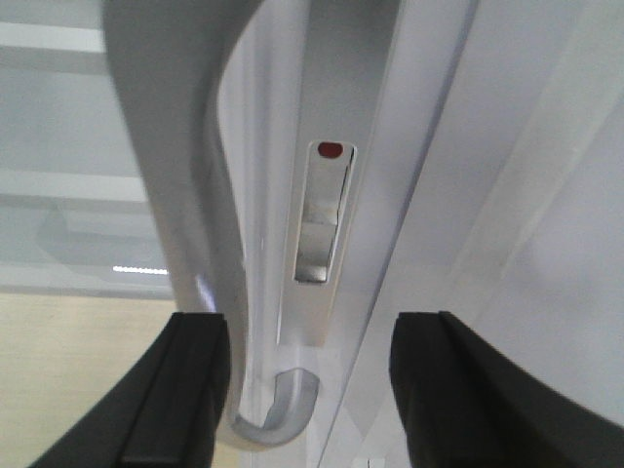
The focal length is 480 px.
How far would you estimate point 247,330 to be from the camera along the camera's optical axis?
0.171 m

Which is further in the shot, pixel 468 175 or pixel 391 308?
pixel 391 308

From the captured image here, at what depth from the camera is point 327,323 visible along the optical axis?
0.873 ft

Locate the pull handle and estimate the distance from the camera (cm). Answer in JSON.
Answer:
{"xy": [175, 196], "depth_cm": 12.0}

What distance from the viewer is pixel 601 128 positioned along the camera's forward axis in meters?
0.161

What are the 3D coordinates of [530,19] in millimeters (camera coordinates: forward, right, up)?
(141, 63, 58)

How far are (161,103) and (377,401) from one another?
0.281 m

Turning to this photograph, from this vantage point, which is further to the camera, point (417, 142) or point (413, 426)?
point (417, 142)

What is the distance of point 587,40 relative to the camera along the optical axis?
14.2 cm

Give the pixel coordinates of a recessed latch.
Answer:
[323, 219]

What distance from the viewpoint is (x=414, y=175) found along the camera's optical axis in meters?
0.189

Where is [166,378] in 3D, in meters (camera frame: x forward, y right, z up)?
(0.083, -0.025, -0.027)

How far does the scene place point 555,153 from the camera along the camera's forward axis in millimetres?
174

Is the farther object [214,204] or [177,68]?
[214,204]

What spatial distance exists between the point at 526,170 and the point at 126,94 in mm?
142

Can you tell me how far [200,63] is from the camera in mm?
96

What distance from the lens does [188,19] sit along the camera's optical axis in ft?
0.291

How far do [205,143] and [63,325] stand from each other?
1.111 m

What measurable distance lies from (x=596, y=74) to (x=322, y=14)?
85 mm
